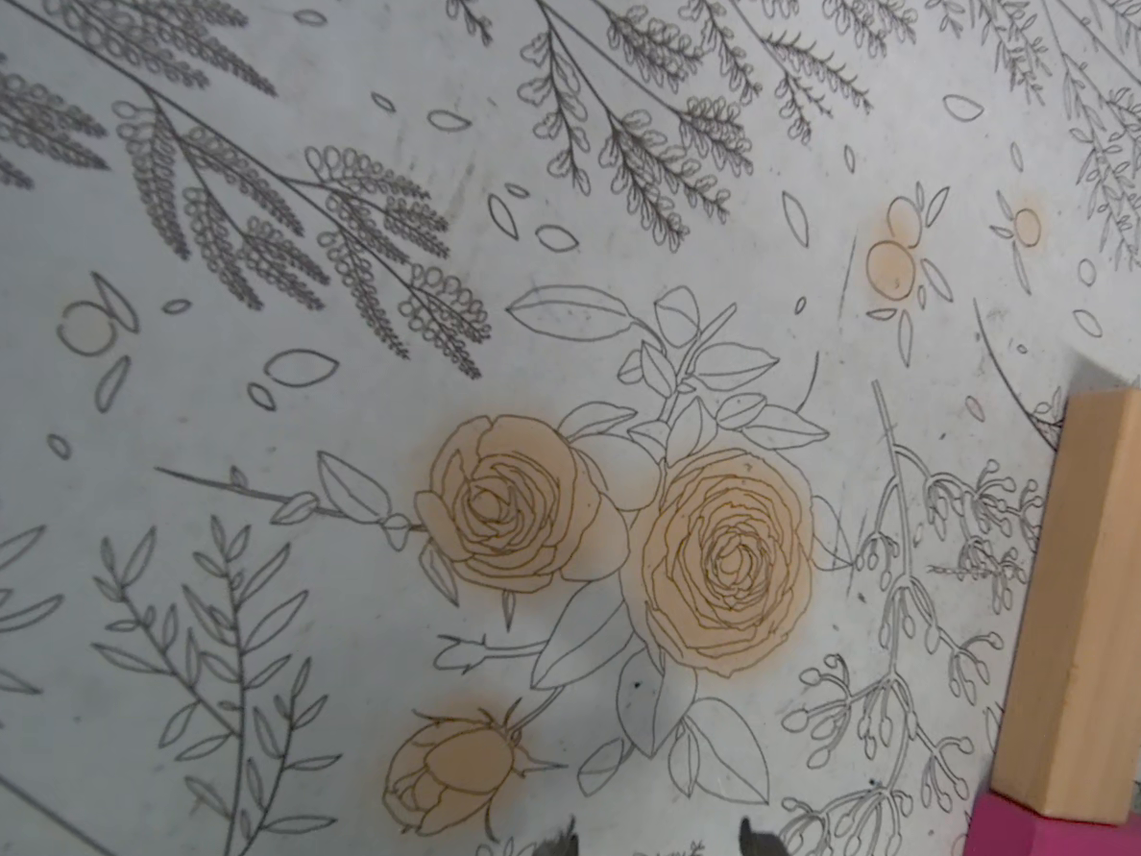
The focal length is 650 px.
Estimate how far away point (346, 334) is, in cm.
9.0
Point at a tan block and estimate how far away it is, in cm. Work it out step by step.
Pixel: (1114, 515)
Edge pixels: (1055, 817), (1137, 390)
Size in pixels = sqrt((1137 - 1055)^2 + (817 - 390)^2) = 435 px
Physical size ≈ 8.7 cm
Depth = focal length * physical size / size in pixels = 650 * 8.7 / 435 = 13.0 cm
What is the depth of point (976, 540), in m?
0.142
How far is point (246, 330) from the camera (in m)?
0.085
